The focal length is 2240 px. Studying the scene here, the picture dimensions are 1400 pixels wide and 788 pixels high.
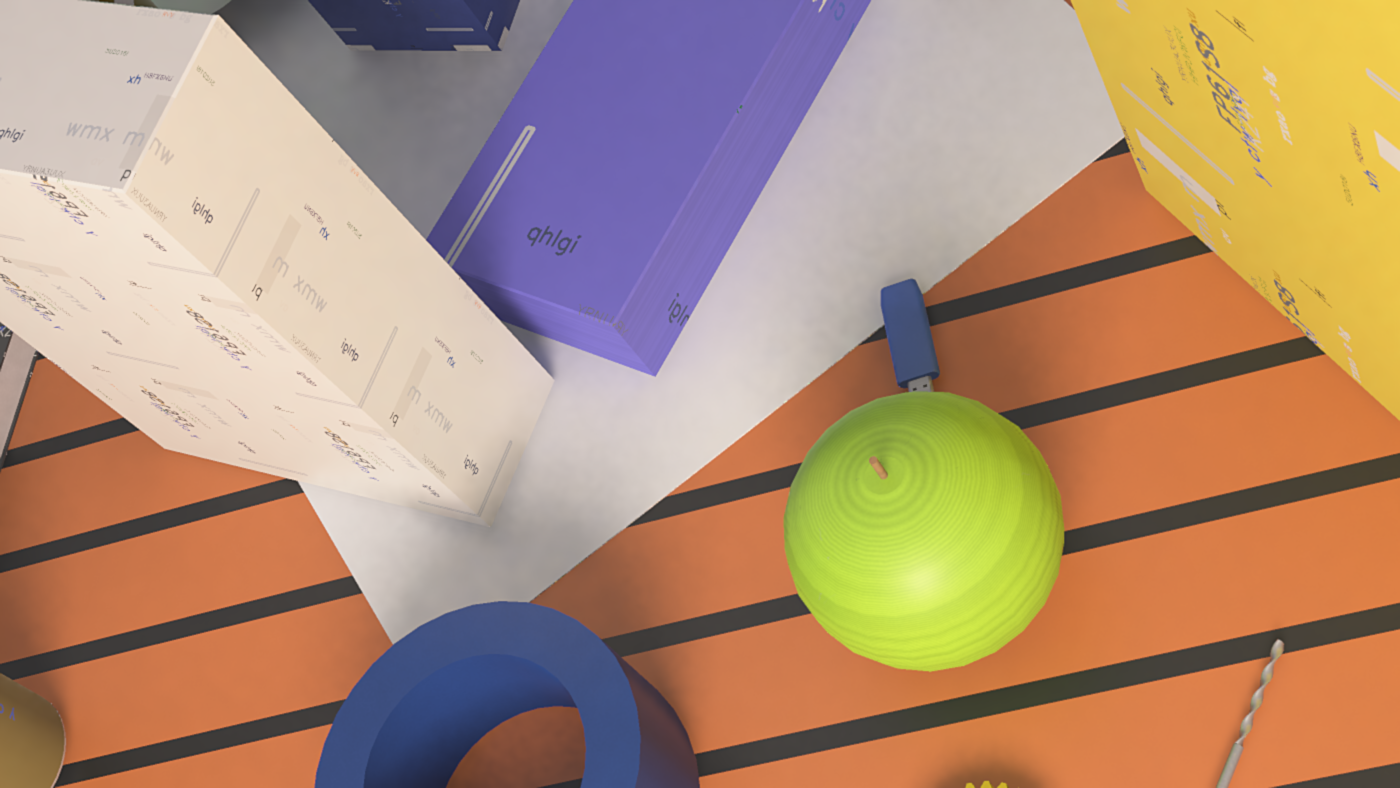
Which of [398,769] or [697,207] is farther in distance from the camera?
[697,207]

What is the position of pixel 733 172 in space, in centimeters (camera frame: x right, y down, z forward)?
(1.2, -7.8, 78.7)

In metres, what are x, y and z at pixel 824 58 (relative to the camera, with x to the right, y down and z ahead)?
(0.045, -0.122, 0.813)

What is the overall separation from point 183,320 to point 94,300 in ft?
0.120

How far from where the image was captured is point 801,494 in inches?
26.01

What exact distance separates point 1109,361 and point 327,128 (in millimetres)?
351

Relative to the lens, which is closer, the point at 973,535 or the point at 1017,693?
the point at 973,535

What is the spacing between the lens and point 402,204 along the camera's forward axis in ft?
2.855

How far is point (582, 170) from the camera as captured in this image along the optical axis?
79.3 centimetres

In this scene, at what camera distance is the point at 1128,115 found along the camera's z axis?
696 mm

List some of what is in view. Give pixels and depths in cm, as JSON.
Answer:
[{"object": "box", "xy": [239, 268], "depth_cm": 64.8}]

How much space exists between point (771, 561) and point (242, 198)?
21.1cm

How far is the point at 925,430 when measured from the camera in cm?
64.8

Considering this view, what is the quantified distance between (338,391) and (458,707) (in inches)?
4.39

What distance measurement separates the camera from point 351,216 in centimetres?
68.7

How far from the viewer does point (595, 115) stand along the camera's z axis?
0.802 m

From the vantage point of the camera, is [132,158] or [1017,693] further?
[1017,693]

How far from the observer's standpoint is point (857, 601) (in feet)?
2.114
